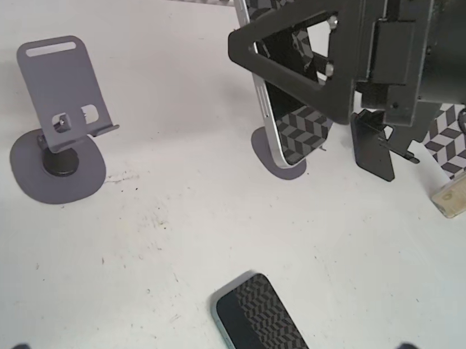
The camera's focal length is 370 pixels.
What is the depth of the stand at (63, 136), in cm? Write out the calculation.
True size ≈ 14.1 cm
Edge pixels: (59, 203), (71, 36)
Apparent size = sqrt((71 - 59)^2 + (203 - 36)^2) = 167 px
Distance = focal length * true size / apparent size = 370 * 14.1 / 167 = 31.2 cm
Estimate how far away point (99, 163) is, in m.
0.383
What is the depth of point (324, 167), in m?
0.544
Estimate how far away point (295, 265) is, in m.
0.418
